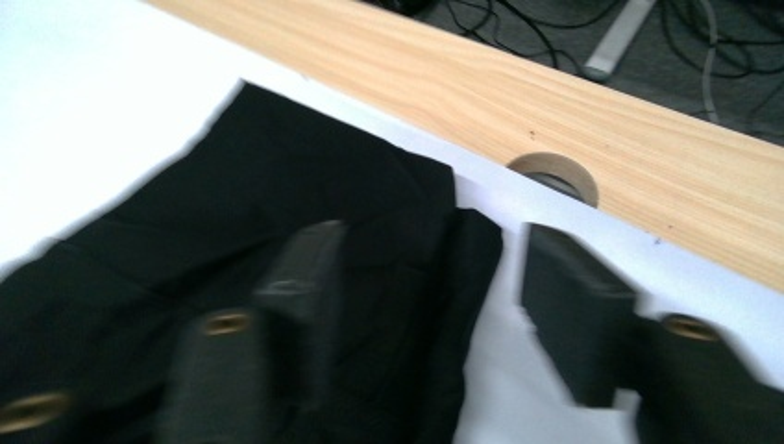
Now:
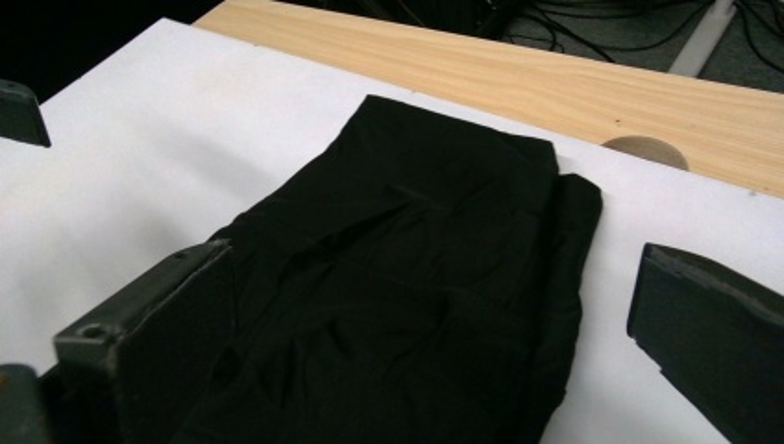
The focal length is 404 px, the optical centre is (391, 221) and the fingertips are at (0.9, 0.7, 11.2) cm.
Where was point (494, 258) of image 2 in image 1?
[365, 327]
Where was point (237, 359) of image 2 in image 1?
out of view
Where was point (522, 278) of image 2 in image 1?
[395, 358]
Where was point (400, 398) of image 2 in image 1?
out of view
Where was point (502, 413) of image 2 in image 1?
out of view
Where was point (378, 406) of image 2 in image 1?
out of view
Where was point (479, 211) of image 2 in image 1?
[357, 257]
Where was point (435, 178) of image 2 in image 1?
[312, 203]
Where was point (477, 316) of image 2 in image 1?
[334, 414]
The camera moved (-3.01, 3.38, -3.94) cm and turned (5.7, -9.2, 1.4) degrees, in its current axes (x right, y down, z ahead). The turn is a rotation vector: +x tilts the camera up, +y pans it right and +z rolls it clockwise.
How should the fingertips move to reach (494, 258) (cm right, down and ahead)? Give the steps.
Match in image 1: (365, 327)
Lens distortion: small
Without the rotation = (365, 327) rotated by (-5.7, 9.2, -1.4) degrees = (433, 372)
Disparity in y = 372 - 258 = 114 px
Pixels from centre = 372 - 221 = 151 px
Depth = (focal length * move down - pixels from centre * move ahead) / disparity = (404 * 3.38 - 151 * (-3.94)) / 114 = (1365.52 - (-594.94)) / 114 = 1960.46 / 114 = 17.2 cm
Right of the camera = (x - centre x) * depth / focal length = (494 - 391) * 17.2 / 404 = 4.4 cm
Down from the camera = (y - centre y) * depth / focal length = (258 - 221) * 17.2 / 404 = 1.6 cm
From the fingertips = (right, down, depth) - fingertips = (4.4, 1.6, 17.2) - (0.9, 0.7, 11.2) = (3.5, 0.9, 6.0) cm
If I closed now, would that point be between the fingertips? no
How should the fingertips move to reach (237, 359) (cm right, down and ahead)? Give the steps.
Match in image 1: out of view, so can't triangulate
Depth ~ 18.7 cm
Right of the camera = (x - centre x) * depth / focal length = (237 - 391) * 18.7 / 404 = -7.1 cm
Down from the camera = (y - centre y) * depth / focal length = (359 - 221) * 18.7 / 404 = 6.4 cm
From the fingertips = (right, down, depth) - fingertips = (-7.1, 6.4, 18.7) - (0.9, 0.7, 11.2) = (-8.0, 5.7, 7.5) cm
If I closed now, would that point be between the fingertips? no
